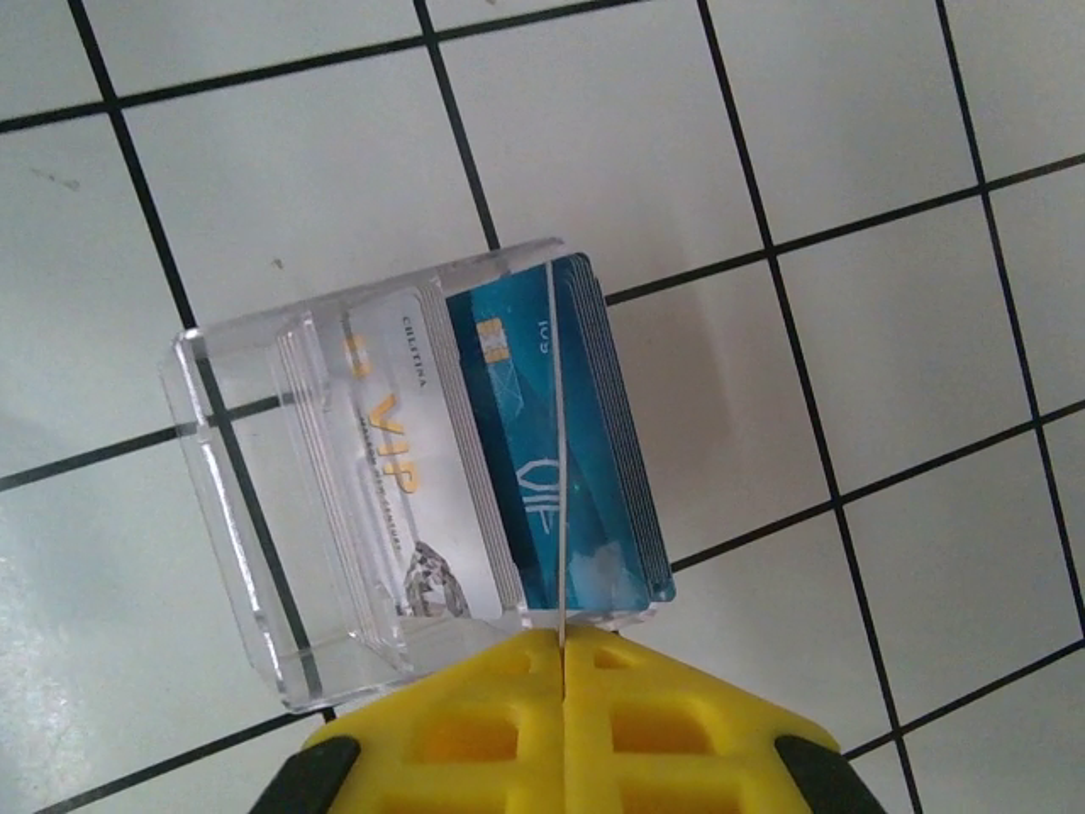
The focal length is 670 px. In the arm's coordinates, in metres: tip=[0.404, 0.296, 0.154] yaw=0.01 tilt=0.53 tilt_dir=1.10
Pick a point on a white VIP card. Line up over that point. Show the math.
White VIP card: at (434, 563)
Spot straight below the gripper: (472, 550)
Error right in the picture ~ -0.008 m
Error up in the picture ~ -0.005 m
Picture right, in the arm's axes = (cos(yaw), sin(yaw)) = (cos(0.01), sin(0.01)) = (1.000, 0.010)
Picture up, in the arm's axes = (-sin(yaw), cos(yaw)) = (-0.010, 1.000)
Move = error right * picture right + error up * picture up = -0.008 * (1.000, 0.010) + (-0.005) * (-0.010, 1.000) = (-0.008, -0.005) m
Target = tip + move = (0.404, 0.296) + (-0.008, -0.005) = (0.396, 0.291) m
Distance to move = sqrt((-0.008)**2 + (-0.005)**2) = 0.009 m
Lined up before the move (within 0.02 m)? 0.009 < 0.02, so yes
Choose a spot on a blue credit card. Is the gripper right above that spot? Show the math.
Blue credit card: at (502, 321)
Spot straight below the gripper: (472, 550)
Error right in the picture ~ 0.009 m
Error up in the picture ~ 0.058 m
Picture right, in the arm's axes = (cos(yaw), sin(yaw)) = (cos(0.01), sin(0.01)) = (1.000, 0.010)
Picture up, in the arm's axes = (-sin(yaw), cos(yaw)) = (-0.010, 1.000)
Move = error right * picture right + error up * picture up = 0.009 * (1.000, 0.010) + 0.058 * (-0.010, 1.000) = (0.008, 0.058) m
Target = tip + move = (0.404, 0.296) + (0.008, 0.058) = (0.412, 0.354) m
Distance to move = sqrt(0.008**2 + 0.058**2) = 0.059 m
Lined up (within 0.02 m)? 0.059 >= 0.02, so no
